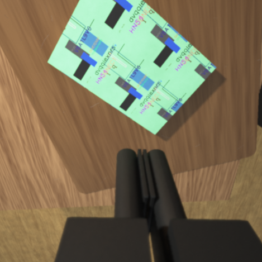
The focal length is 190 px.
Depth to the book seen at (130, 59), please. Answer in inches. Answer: Approximately 10.5 in
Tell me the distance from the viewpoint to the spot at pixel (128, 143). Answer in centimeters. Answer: Approximately 35.1 cm
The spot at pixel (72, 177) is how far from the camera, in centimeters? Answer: Approximately 38.2 cm
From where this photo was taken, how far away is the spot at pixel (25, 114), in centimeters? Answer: Approximately 31.7 cm
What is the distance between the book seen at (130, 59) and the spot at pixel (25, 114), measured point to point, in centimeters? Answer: Approximately 20.1 cm
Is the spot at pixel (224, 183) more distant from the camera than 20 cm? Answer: Yes
